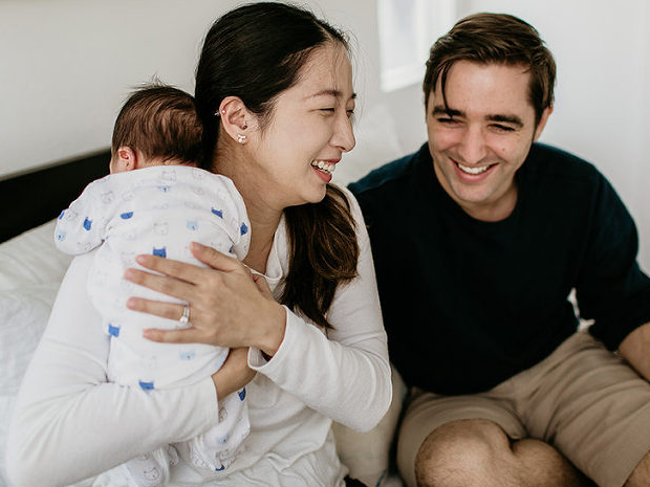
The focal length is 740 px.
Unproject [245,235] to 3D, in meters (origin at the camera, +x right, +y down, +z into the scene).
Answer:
(-0.12, -0.01, 1.17)

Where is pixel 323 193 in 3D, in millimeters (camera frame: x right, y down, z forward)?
(-3, -83, 1218)

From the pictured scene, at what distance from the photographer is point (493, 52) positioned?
1558 mm

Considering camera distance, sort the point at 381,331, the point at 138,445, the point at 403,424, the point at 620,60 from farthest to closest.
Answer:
the point at 620,60 → the point at 403,424 → the point at 381,331 → the point at 138,445

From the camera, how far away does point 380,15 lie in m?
2.87

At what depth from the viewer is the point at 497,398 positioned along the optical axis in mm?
1746

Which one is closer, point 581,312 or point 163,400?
point 163,400

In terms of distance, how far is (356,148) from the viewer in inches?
76.7

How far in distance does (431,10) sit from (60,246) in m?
2.80

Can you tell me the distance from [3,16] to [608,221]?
1.37 meters

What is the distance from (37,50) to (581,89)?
253 cm

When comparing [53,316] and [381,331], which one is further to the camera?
[381,331]

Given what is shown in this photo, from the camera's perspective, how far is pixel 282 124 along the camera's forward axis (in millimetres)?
1185

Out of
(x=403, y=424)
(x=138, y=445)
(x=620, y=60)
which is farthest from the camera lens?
(x=620, y=60)

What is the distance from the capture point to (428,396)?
1.78m

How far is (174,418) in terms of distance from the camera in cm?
101

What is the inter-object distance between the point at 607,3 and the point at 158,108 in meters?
2.64

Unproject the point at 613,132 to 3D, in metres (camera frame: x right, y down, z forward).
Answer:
(1.29, -0.50, 3.29)

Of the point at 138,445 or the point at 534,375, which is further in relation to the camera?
the point at 534,375

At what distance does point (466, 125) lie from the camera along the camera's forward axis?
1.60m

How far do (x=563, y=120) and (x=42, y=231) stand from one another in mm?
2633

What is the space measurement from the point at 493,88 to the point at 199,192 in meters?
0.76

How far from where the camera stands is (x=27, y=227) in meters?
1.50
